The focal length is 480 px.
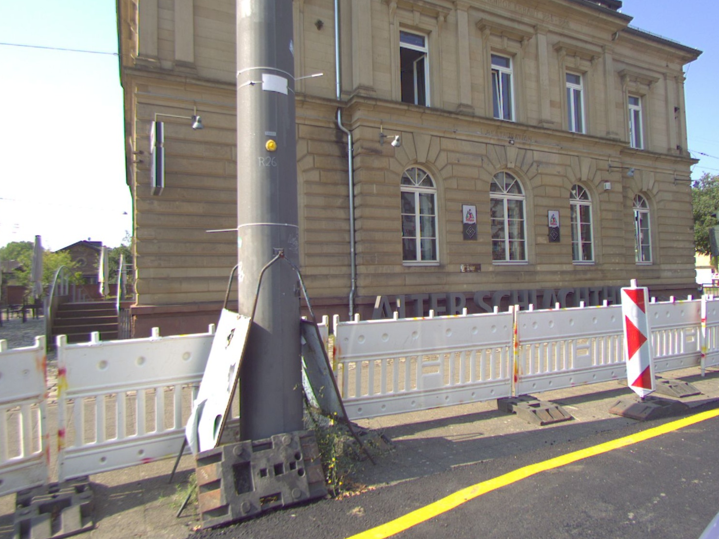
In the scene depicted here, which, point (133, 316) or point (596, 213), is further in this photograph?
point (596, 213)

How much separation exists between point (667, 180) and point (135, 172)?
62.7 ft

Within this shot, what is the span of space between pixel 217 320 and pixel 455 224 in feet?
22.6

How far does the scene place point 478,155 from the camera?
46.1 ft

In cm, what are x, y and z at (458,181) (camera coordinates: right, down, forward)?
(287, -242, 1370)

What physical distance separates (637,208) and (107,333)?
17914mm

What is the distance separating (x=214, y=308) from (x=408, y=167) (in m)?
6.33

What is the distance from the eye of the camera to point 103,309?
11.4m

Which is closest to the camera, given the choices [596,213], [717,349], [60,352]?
[717,349]

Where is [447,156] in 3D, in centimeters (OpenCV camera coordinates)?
(253, -309, 1356)

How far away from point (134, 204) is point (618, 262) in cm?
1533

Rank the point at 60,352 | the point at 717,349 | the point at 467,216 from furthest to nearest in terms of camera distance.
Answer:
the point at 467,216, the point at 60,352, the point at 717,349

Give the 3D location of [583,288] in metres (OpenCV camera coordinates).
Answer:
(7.26, 0.59, 15.40)

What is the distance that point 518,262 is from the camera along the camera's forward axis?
14.6 meters

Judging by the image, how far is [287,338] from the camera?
420 inches

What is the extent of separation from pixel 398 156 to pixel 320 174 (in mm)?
2197

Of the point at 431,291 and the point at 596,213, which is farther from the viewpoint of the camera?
the point at 596,213

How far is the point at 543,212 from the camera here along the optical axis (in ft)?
49.6

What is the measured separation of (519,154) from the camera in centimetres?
1475

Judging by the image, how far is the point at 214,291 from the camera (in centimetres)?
1118

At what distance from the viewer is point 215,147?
11.2 m

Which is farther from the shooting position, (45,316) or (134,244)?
(134,244)

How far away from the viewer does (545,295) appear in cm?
1495
